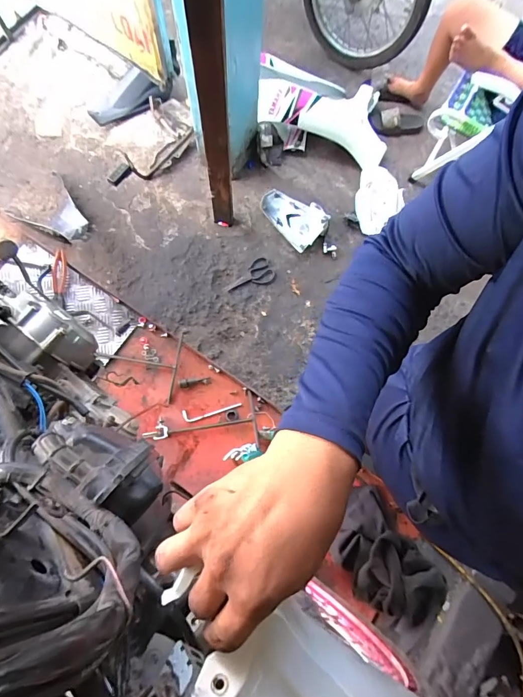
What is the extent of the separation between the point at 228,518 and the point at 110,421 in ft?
1.428

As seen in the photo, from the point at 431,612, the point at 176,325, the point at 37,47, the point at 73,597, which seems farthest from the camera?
the point at 37,47

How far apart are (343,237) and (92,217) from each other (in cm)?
100.8

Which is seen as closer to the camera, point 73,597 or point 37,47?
point 73,597

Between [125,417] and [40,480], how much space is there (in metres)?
0.324

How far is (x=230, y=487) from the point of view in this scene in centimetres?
24.4

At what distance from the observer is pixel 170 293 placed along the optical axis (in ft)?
4.807

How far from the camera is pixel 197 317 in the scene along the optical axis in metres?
1.457

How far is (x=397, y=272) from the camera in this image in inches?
12.71

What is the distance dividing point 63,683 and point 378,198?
1.617m

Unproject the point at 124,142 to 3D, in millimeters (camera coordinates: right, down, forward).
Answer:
(-573, -856, 1563)

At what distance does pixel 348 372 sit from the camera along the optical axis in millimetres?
276

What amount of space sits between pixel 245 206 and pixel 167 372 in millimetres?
856

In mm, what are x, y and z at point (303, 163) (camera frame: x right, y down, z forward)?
(176, -795, 1657)

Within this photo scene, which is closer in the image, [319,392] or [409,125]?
[319,392]

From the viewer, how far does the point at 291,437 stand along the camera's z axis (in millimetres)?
250

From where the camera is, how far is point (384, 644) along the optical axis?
68.6cm

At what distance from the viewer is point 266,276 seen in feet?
4.908

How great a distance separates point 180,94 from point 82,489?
181.1cm

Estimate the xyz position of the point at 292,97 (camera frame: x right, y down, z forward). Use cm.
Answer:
(11.9, -99.2, 152.4)

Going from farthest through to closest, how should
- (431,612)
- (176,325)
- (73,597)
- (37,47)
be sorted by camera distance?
1. (37,47)
2. (176,325)
3. (431,612)
4. (73,597)

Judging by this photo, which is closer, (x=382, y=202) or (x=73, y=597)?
(x=73, y=597)

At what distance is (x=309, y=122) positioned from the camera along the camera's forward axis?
5.205ft
